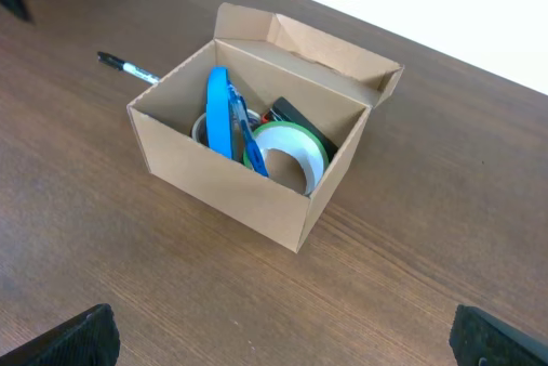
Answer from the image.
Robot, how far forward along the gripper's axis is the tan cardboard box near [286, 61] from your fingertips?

37.2 cm

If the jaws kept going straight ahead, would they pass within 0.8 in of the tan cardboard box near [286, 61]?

no

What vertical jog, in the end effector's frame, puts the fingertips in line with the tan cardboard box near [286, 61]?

4.1 cm up

